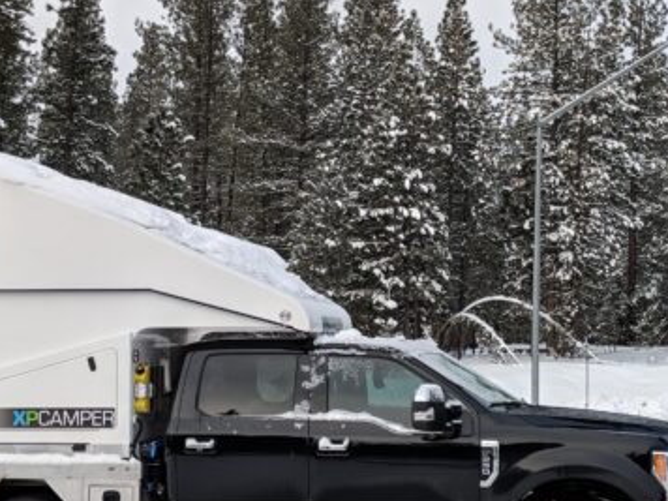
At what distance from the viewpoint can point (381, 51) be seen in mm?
47475

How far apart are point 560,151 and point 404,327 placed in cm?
1061

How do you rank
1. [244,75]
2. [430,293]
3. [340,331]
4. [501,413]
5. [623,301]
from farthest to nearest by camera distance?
[623,301] > [244,75] > [430,293] > [340,331] > [501,413]

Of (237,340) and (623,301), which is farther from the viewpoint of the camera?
(623,301)

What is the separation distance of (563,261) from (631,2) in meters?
18.6

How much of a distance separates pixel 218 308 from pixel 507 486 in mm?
2516

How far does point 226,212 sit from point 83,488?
169 ft

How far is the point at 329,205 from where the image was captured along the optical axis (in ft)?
147

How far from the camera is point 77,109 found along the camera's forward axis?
4531cm

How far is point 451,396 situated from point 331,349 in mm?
961

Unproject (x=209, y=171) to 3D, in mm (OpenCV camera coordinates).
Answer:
(-6135, -3867, 56753)

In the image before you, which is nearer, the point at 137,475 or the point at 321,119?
the point at 137,475

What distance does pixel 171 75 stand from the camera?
5245 cm

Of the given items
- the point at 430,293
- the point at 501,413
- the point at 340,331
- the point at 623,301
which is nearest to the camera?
the point at 501,413

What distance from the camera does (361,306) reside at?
4157cm

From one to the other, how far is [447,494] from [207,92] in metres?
43.0

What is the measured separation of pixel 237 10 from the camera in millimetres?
49485

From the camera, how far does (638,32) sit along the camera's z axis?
57.6 metres

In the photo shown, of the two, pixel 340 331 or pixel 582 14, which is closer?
pixel 340 331

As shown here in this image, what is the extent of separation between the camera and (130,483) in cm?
843

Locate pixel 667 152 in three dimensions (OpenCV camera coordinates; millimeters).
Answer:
(18304, -5355, 63243)

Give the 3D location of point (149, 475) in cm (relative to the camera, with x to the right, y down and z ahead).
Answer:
(-138, 168, 854)

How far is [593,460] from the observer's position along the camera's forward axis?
778cm
